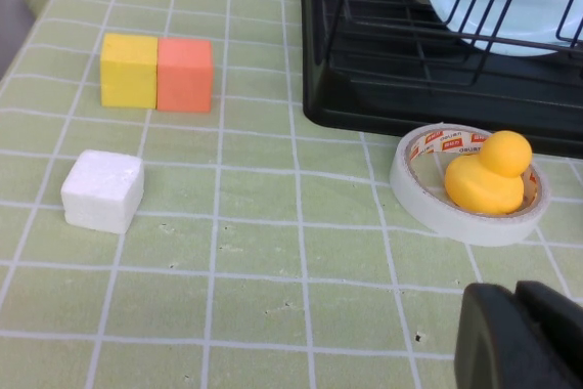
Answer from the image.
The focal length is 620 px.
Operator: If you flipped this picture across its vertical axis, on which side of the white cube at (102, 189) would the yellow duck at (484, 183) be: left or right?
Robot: left
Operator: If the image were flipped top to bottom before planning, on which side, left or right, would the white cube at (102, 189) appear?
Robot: left
